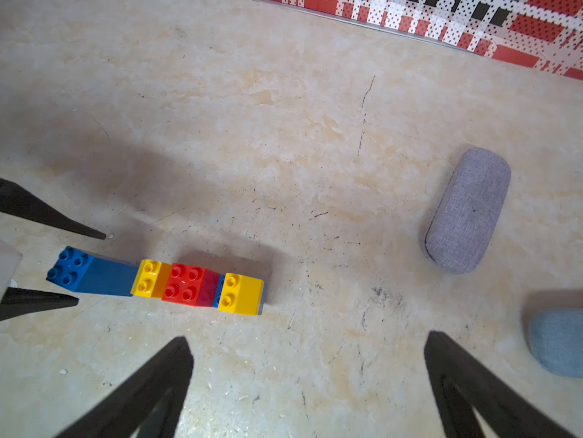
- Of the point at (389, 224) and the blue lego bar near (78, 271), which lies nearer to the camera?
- The blue lego bar near (78, 271).
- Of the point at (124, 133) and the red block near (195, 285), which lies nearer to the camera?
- The red block near (195, 285).
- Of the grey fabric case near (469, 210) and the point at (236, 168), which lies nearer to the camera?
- The grey fabric case near (469, 210).
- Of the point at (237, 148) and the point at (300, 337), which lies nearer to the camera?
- The point at (300, 337).
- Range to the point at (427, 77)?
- Approximately 38.9 cm.
